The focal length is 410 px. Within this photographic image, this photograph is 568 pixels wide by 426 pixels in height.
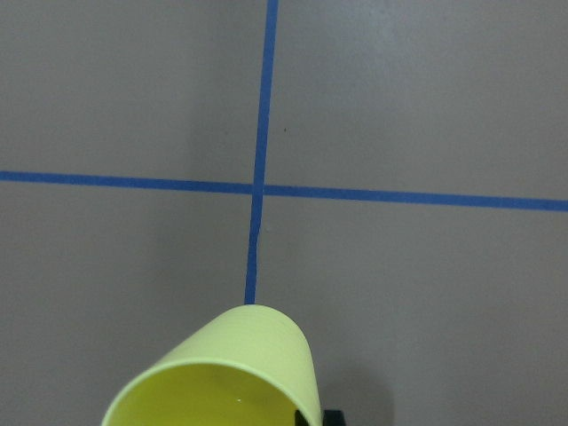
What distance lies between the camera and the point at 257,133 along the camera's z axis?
38.2 cm

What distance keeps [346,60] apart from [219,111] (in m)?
0.13

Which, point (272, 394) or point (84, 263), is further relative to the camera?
point (84, 263)

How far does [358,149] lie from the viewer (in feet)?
1.23

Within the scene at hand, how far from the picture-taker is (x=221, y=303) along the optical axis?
0.38m

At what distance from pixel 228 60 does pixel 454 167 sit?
0.23 m

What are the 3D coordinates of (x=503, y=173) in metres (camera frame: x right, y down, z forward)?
(0.196, -0.034, 0.366)

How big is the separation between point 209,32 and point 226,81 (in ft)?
0.16

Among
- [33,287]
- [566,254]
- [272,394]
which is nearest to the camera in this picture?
[272,394]

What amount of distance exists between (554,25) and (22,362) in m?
0.59

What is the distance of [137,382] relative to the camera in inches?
5.61

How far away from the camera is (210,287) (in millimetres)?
385

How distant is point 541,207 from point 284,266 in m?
0.24

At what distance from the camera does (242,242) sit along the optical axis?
0.38 m

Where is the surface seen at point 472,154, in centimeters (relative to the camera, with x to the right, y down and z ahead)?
(16.9, -5.1, 36.7)

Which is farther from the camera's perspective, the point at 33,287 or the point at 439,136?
the point at 33,287

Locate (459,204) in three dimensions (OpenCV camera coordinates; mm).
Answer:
(158, -6, 369)

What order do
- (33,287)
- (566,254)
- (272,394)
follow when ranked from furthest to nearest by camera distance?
(33,287) > (566,254) > (272,394)

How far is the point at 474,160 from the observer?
36.7 centimetres

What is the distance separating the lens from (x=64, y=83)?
1.296ft

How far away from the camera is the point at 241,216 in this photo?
383mm

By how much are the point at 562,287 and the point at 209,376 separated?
0.33m

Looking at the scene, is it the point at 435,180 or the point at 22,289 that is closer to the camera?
the point at 435,180
